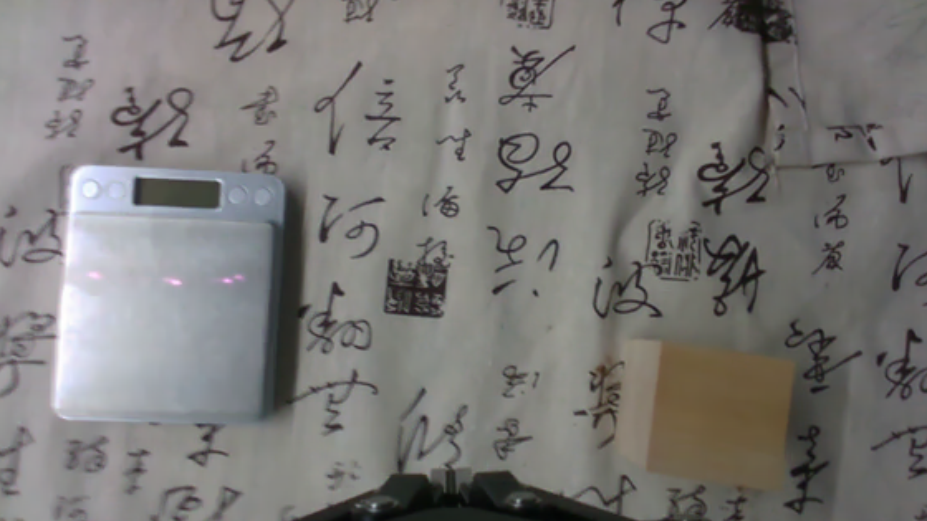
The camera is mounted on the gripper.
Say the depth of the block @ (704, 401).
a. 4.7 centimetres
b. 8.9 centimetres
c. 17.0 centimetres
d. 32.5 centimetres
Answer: d
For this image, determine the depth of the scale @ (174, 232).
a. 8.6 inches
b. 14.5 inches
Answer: b
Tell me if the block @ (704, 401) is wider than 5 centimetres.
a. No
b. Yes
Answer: b
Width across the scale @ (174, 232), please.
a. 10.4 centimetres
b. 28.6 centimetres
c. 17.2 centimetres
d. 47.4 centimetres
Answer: a
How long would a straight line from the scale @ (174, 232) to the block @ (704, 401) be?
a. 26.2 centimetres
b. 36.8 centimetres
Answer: a
